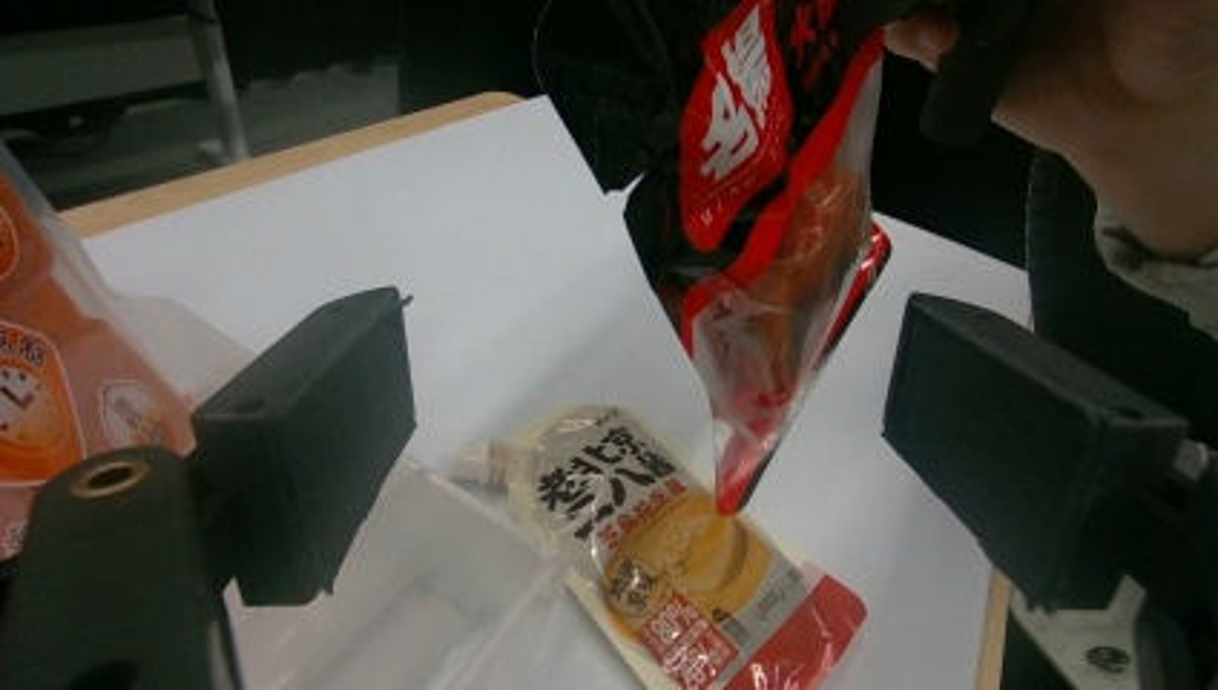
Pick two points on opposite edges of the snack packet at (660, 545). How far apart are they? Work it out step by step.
Real size ≈ 7.0 cm
Edges: (599, 622), (703, 492)
Size in pixels = √((703 - 599)² + (622 - 492)²) = 166 px
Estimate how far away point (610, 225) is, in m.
0.479
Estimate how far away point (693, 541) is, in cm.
25.4
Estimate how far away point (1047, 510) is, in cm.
7.4
